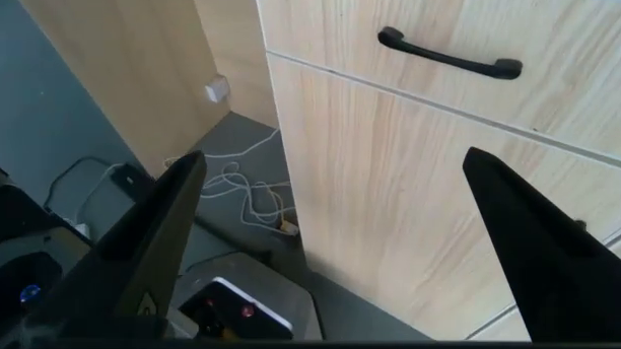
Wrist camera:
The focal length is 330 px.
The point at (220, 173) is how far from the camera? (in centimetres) 136.1 centimetres
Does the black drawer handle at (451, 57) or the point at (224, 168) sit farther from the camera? the point at (224, 168)
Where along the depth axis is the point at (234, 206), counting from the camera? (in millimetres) 1274 millimetres
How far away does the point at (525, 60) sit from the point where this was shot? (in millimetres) 284 millimetres
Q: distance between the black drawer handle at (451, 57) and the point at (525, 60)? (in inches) 2.4 inches
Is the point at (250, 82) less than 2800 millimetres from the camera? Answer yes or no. yes
